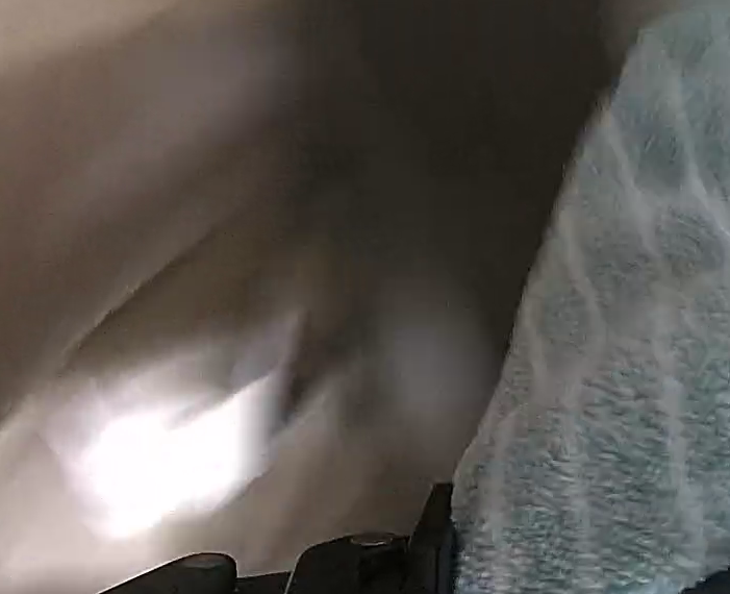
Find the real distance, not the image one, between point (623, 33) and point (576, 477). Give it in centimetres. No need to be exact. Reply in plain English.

Between point (623, 33) and point (576, 477), the distance is 15 centimetres.

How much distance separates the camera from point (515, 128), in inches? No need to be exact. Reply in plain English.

Measured from the camera, point (515, 128) is 8 inches away.

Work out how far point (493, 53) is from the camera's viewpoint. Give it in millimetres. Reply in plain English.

Point (493, 53) is at a depth of 202 millimetres.

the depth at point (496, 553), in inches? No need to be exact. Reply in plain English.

From the lens, point (496, 553) is about 4 inches away.

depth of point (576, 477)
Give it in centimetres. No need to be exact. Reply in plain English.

Point (576, 477) is at a depth of 9 centimetres.

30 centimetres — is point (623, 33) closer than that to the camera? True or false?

true

